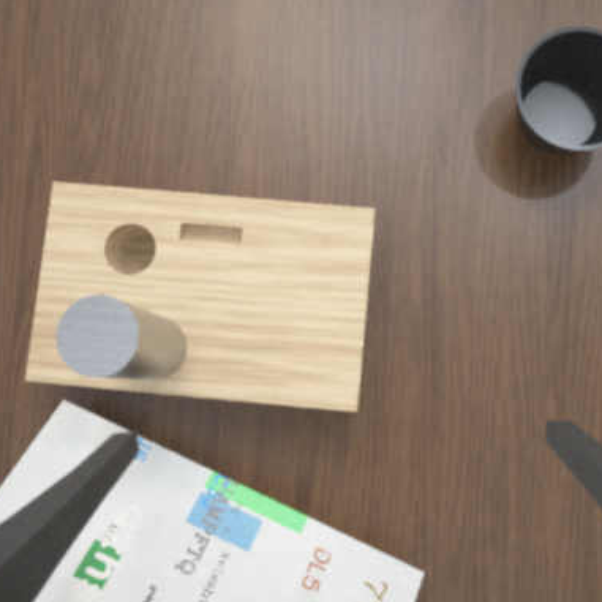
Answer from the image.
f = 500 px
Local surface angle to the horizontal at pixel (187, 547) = 21°
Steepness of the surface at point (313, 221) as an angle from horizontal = 0°
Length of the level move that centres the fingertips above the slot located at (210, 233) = 0.10 metres
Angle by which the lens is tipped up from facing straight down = 11°
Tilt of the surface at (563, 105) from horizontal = 0°
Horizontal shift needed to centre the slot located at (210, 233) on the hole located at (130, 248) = 0.04 metres
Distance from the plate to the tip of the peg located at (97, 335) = 0.05 metres
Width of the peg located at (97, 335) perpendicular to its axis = 0.03 metres
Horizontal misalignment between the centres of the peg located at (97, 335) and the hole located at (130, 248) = 0.05 metres
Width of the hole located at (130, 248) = 0.02 metres
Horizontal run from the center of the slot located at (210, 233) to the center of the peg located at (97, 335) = 0.06 metres
